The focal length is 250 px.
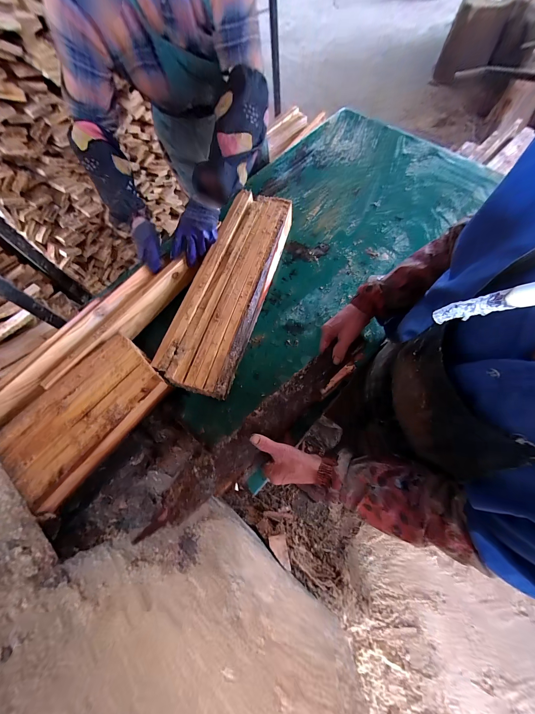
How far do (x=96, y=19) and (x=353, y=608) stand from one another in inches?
76.47

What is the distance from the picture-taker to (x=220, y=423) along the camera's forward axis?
1.779 feet

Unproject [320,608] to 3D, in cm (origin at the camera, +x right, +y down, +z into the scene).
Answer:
(20.3, 96.8, 95.8)

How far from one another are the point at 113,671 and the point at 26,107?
1.538 meters

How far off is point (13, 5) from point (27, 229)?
0.663m

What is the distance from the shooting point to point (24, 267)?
1265mm

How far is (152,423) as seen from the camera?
56.0 centimetres

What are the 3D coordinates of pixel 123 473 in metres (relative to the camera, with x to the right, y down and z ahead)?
(-0.295, 0.239, 0.511)

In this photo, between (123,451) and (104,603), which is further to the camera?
(123,451)

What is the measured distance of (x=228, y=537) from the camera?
0.880 metres

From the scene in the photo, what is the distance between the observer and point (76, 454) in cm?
44.3

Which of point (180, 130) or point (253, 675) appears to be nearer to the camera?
point (253, 675)

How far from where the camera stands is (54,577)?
0.342 metres

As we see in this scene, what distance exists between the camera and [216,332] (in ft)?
1.789

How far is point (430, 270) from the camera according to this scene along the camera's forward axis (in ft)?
1.347

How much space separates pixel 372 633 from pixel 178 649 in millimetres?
1112

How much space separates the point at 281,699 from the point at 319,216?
1116mm

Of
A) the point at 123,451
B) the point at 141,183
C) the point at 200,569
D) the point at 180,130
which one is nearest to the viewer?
the point at 123,451

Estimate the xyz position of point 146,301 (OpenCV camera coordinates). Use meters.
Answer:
(-0.292, -0.135, 0.602)

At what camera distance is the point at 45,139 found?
38.35 inches

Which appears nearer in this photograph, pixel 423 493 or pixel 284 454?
pixel 423 493

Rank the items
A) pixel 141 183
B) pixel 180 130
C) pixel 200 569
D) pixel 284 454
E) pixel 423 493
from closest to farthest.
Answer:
pixel 423 493
pixel 284 454
pixel 200 569
pixel 180 130
pixel 141 183

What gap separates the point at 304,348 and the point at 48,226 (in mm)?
1299
